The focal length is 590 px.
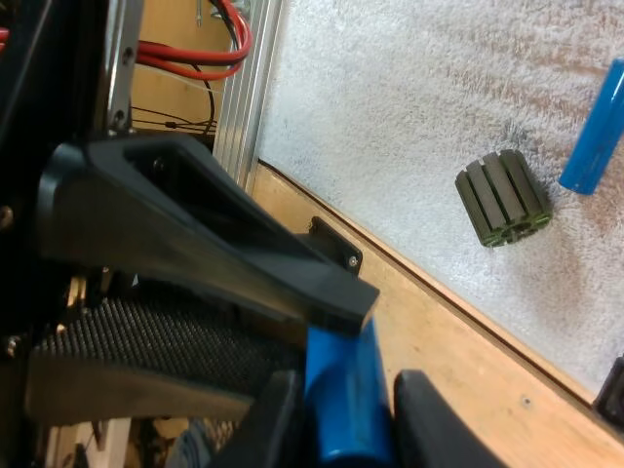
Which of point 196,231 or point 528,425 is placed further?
point 528,425

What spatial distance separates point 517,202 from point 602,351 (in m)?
0.087

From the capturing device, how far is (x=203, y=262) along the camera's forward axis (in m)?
0.132

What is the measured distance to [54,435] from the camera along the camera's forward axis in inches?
6.64

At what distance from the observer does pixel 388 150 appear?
445mm

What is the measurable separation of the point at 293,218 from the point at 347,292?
429 mm

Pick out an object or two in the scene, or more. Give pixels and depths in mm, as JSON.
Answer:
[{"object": "blue cylinder", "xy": [341, 376], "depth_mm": 115}]

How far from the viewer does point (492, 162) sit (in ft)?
1.068

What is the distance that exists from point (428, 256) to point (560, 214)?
105 millimetres

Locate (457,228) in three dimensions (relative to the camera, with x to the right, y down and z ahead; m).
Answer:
(0.090, -0.010, 0.387)

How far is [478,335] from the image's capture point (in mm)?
376

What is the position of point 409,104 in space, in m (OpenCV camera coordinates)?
(0.065, -0.100, 0.426)

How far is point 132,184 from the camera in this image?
0.130m

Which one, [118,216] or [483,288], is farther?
[483,288]

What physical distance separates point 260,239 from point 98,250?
4.0 cm

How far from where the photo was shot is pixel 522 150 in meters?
0.345

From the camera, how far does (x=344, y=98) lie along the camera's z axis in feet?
1.616
